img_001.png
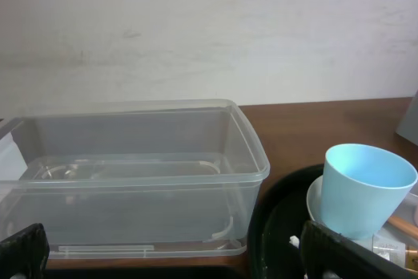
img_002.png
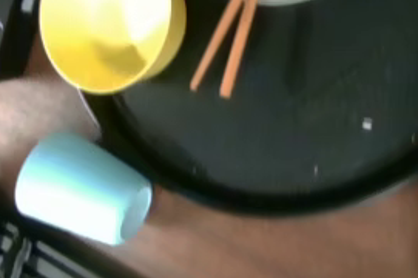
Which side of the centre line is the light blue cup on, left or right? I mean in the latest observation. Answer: Left
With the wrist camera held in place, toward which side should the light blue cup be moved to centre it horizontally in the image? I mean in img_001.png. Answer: Left
